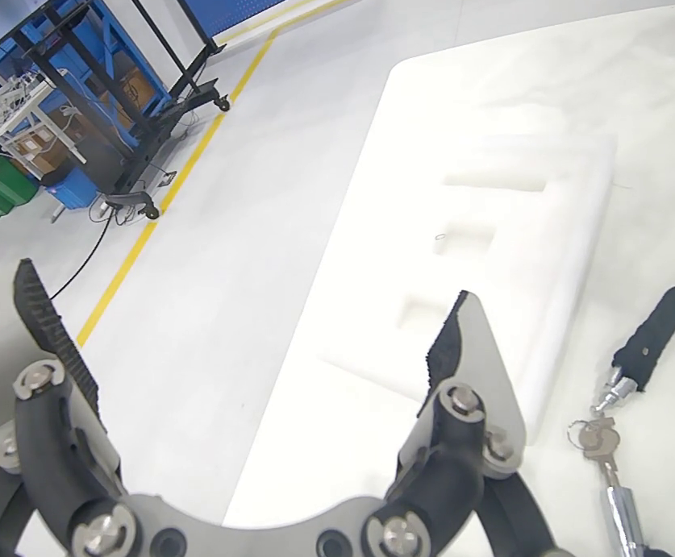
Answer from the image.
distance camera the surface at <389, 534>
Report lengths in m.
The camera depth at the surface at <389, 534> is 0.061 metres.
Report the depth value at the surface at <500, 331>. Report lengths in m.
Measured from the camera, the surface at <500, 331> is 0.337 metres away.
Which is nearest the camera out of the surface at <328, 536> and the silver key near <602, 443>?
Of the two, the surface at <328, 536> and the silver key near <602, 443>, the one nearest the camera is the surface at <328, 536>.
